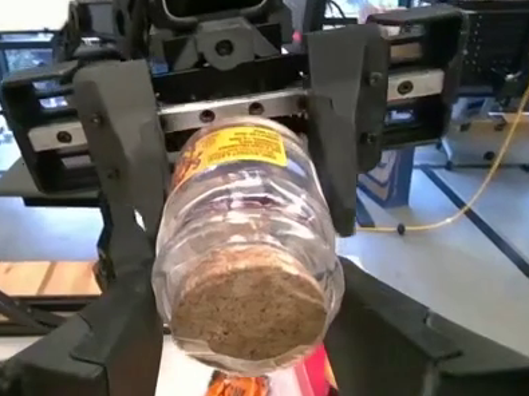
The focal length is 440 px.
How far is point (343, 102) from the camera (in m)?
0.150
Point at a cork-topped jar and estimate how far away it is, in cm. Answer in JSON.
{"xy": [247, 268], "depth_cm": 8.2}
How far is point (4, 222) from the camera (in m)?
2.681
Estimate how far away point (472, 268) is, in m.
2.213
